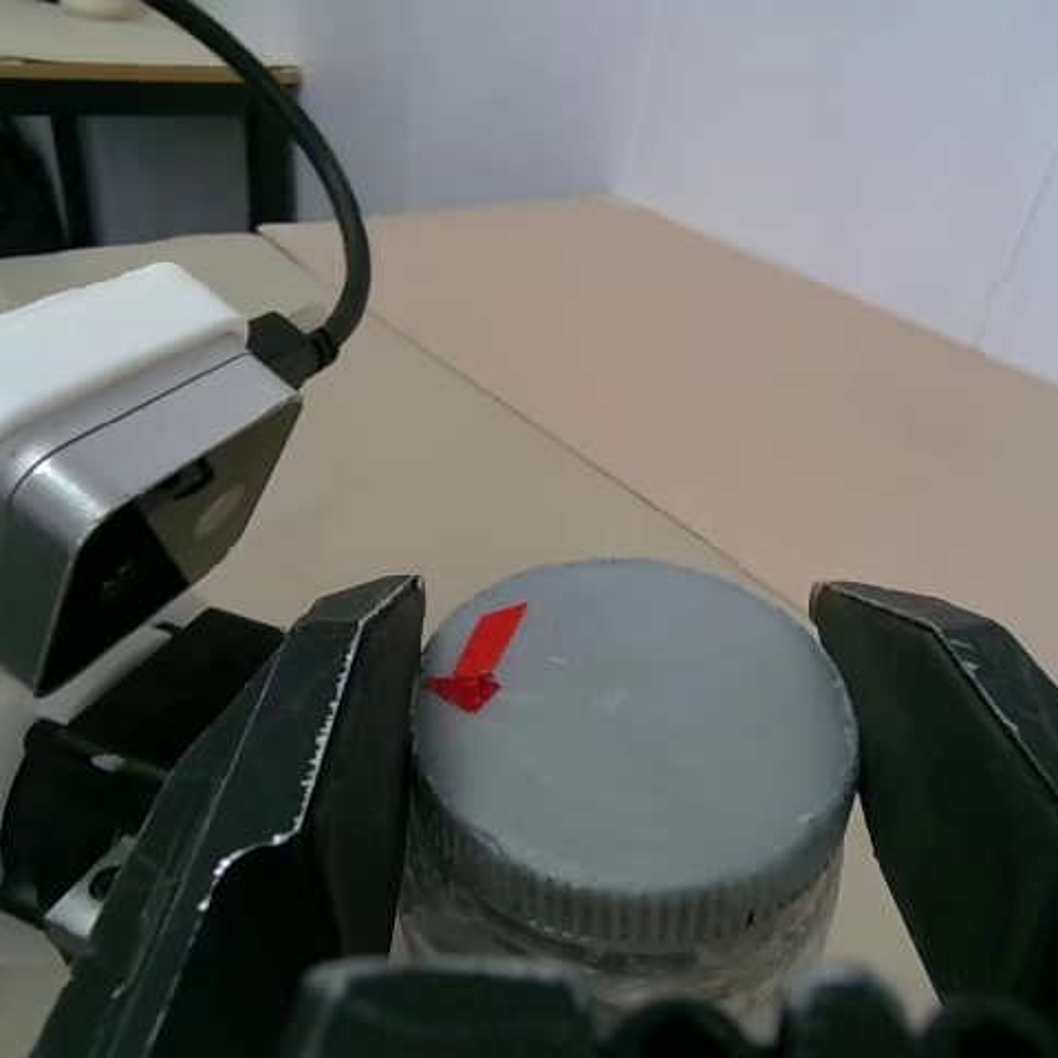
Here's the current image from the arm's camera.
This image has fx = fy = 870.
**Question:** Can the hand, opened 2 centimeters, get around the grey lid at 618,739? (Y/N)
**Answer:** N.

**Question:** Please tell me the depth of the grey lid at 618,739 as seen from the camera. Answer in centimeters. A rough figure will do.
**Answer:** 8 centimeters.

